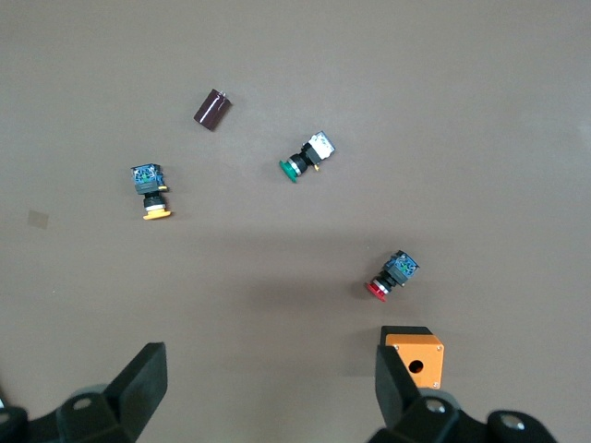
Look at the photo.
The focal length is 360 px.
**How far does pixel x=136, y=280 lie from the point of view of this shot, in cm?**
Roughly 56.2 centimeters.

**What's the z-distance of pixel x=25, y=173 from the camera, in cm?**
Maybe 53.7 centimeters.

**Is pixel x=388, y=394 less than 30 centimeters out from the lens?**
Yes.

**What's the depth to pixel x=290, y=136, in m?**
Approximately 0.533 meters.

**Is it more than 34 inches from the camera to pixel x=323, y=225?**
No.

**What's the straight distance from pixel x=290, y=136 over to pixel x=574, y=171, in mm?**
Best guess: 441 millimeters.

